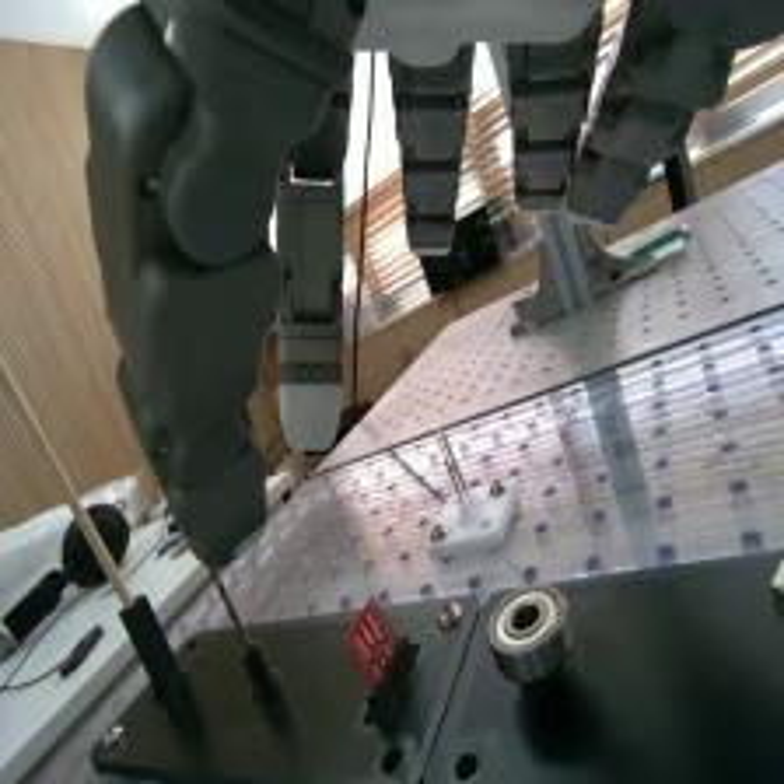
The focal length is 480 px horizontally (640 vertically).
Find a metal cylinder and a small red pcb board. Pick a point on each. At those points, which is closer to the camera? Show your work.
Metal cylinder: at (530, 631), depth: about 13.6 cm
Small red pcb board: at (372, 642), depth: about 17.2 cm
Compare the depths: 13.6 < 17.2
Answer: metal cylinder
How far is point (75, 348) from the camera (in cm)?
245.6
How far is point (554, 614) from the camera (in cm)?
13.7
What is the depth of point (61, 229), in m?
2.555
